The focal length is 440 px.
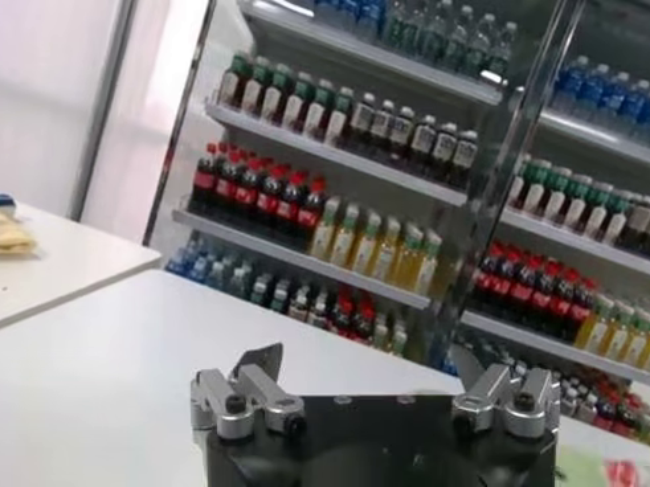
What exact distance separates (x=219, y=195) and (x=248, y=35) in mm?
640

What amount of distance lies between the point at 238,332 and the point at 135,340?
0.129 m

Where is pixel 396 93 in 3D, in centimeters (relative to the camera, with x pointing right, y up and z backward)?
(27.3, 57.0, -166.0)

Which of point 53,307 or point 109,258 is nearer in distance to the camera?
point 53,307

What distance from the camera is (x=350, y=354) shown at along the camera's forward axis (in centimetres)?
57.7

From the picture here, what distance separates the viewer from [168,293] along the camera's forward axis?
56.5cm

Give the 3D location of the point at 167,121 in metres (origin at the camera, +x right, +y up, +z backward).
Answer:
(-0.800, 0.622, -2.253)

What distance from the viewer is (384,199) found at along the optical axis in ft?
5.741

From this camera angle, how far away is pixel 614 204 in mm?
1438

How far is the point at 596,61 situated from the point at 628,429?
4.302 ft

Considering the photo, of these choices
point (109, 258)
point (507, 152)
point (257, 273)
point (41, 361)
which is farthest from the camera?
point (257, 273)

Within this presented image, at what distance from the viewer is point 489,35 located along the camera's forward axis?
56.76 inches

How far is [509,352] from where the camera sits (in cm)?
165.3

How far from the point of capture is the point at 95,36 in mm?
2095

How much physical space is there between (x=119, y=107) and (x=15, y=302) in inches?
83.14

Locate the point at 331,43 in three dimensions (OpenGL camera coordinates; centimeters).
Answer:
(2.2, 64.1, -140.5)

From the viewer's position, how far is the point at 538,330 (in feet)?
4.830

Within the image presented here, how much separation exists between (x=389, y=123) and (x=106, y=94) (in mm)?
1497

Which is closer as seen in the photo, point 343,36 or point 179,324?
point 179,324

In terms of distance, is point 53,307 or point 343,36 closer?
point 53,307

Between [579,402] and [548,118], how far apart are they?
97.3 centimetres

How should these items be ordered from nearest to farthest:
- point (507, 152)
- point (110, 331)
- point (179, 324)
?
1. point (110, 331)
2. point (179, 324)
3. point (507, 152)

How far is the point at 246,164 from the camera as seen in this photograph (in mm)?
1486
